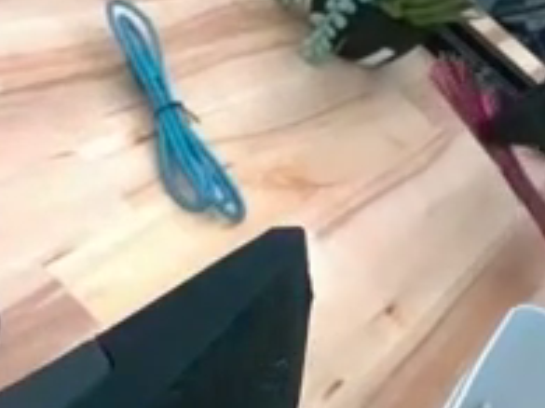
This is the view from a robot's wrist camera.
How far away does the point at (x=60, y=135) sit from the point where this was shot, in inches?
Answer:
Around 17.9 inches
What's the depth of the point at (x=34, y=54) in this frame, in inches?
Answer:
Around 19.2 inches
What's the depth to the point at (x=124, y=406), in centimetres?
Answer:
Around 6.8 centimetres
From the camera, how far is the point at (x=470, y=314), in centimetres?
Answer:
Around 52.5 centimetres
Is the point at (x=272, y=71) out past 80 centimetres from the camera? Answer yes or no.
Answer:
No
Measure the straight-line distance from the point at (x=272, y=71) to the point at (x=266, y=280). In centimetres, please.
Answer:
Around 52.5 centimetres
